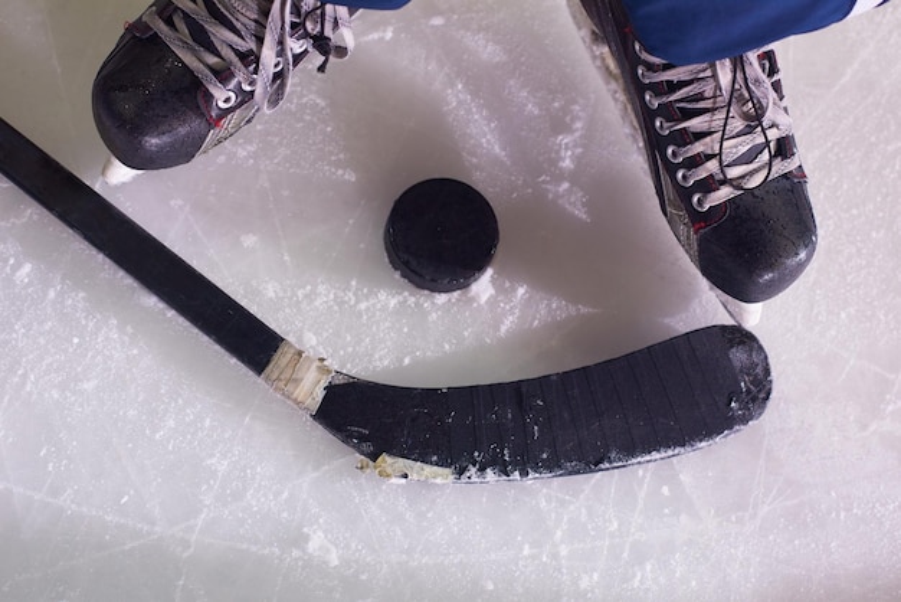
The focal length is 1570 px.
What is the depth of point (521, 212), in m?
1.140
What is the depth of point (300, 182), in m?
1.121
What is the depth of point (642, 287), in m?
1.145
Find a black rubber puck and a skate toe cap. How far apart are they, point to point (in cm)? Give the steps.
Black rubber puck: pixel (441, 235), depth: about 109.0 cm
Skate toe cap: pixel (148, 105), depth: about 101.3 cm
Offset across the image: about 20.4 cm
Depth offset = 109.0 - 101.3 = 7.7 cm
Straight-line distance = sqrt(offset across the image^2 + depth offset^2) = sqrt(20.4^2 + 7.7^2) = 21.8 cm
